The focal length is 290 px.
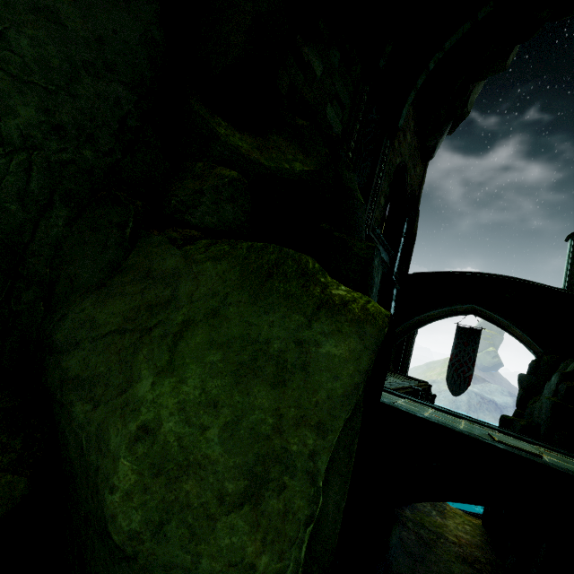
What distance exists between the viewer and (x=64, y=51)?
301 centimetres

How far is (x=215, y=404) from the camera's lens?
2098 mm

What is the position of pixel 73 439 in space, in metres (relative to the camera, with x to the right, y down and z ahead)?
(-1.69, 1.21, 2.27)

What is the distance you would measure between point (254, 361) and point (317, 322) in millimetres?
636

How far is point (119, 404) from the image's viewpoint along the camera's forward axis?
6.93ft

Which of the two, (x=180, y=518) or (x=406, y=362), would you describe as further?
(x=406, y=362)

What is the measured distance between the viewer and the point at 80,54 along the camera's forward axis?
3.12m

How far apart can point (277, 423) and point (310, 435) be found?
25cm

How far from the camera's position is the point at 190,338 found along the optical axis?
2322 mm

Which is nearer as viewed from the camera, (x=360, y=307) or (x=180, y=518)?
(x=180, y=518)

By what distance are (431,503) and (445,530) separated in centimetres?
251

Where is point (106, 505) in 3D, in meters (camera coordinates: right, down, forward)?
(-1.15, 1.38, 1.82)

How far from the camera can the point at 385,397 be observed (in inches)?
322

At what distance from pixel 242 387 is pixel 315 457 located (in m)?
0.70

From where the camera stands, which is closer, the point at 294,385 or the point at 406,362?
the point at 294,385

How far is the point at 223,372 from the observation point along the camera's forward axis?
7.27 feet

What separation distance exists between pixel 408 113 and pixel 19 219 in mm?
18388

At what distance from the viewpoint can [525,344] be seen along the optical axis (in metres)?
18.4

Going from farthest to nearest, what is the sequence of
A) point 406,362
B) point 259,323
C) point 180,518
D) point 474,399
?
point 474,399 > point 406,362 > point 259,323 > point 180,518

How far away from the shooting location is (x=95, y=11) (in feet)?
10.4

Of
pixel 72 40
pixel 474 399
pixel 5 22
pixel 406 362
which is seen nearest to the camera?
pixel 5 22

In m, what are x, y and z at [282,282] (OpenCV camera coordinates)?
(-0.05, -0.04, 2.77)

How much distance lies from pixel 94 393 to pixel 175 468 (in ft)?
3.16
